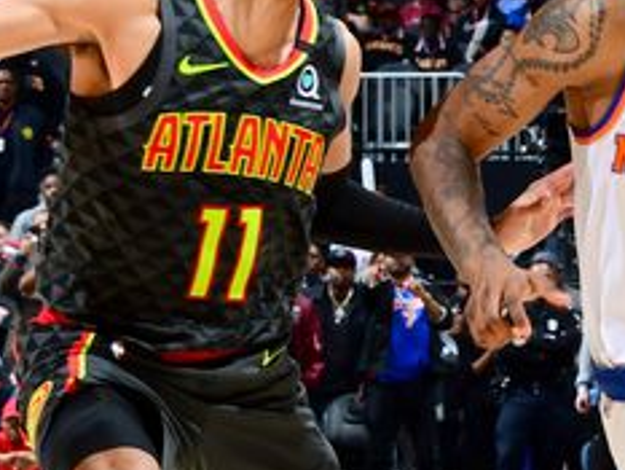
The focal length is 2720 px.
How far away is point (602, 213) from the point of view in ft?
17.3

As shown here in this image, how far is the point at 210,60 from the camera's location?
17.2 feet

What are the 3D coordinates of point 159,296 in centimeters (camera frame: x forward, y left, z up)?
(520, 29, -12)

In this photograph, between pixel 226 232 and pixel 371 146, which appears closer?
pixel 226 232

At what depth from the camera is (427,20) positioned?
20.5m

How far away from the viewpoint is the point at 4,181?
60.9ft

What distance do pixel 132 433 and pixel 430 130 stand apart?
33.0 inches

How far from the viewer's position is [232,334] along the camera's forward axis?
17.2ft

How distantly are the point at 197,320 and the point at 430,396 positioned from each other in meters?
11.4

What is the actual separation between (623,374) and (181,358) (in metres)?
0.85

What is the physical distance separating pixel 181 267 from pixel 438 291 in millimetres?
12807

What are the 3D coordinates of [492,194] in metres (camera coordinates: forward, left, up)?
(18.78, -1.24, 0.28)

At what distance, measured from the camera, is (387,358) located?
1643 cm

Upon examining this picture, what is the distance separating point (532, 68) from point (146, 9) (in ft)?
2.44

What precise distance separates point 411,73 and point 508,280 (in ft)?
49.8

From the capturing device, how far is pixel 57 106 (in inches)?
769

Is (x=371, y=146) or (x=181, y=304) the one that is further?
(x=371, y=146)

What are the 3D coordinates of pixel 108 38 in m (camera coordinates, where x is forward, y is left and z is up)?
(5.14, 0.38, 0.36)

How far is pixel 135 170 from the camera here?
5177mm

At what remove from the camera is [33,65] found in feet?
62.8
